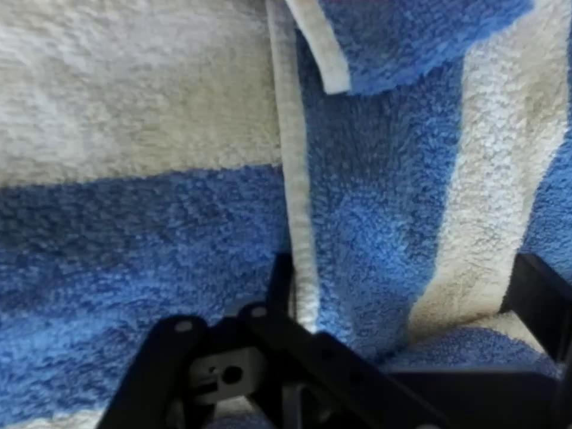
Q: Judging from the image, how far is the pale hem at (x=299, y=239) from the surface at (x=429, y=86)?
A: 0.071 metres
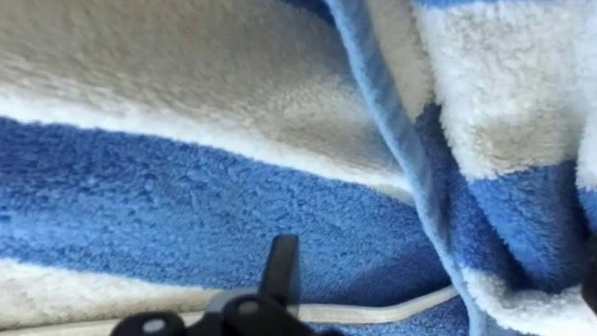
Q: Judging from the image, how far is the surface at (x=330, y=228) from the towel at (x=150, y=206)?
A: 0.077 metres
